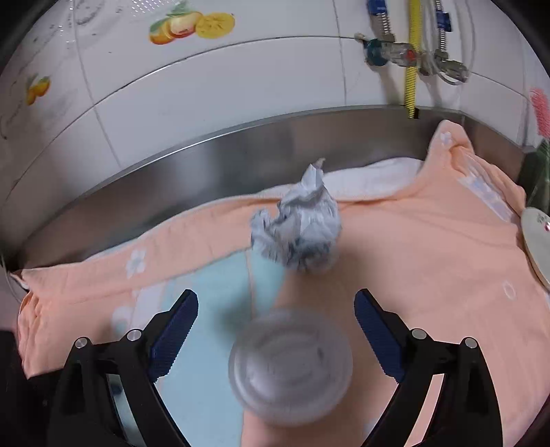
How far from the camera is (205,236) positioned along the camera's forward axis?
0.249 metres

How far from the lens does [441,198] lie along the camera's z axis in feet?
0.816

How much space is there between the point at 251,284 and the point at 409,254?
0.178 meters

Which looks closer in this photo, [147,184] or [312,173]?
[312,173]

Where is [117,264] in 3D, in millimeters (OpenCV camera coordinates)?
(-228, 45, 242)

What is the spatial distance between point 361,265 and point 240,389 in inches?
6.60

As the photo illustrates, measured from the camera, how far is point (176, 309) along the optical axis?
0.282ft

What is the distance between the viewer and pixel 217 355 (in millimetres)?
164

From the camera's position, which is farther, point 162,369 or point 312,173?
point 312,173

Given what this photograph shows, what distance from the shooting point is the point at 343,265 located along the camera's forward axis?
0.688 ft

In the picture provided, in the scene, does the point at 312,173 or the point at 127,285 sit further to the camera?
the point at 127,285

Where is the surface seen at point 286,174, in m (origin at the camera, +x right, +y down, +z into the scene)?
(0.015, -0.080, 0.280)

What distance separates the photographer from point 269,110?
0.236 m

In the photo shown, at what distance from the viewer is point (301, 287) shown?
202 millimetres

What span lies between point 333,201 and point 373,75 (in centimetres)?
20.9

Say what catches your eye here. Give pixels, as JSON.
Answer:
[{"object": "small plate", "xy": [536, 240]}]

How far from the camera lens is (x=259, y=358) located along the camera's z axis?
0.507 feet

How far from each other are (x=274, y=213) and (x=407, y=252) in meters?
0.163
